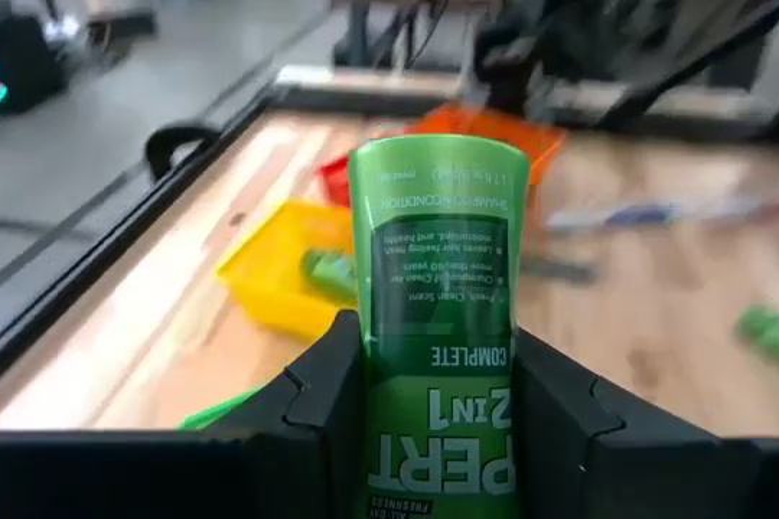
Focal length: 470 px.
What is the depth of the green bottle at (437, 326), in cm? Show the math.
Real span ≈ 2.8 cm
Opposite edges: (359, 326), (512, 326)
Span in the image = 512 − 359 = 153 px
Depth = focal length × real span ÷ span in the image = 470 × 2.8 ÷ 153 = 8.6 cm
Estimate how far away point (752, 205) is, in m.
0.509
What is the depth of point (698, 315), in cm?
39.3
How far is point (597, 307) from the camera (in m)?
0.402
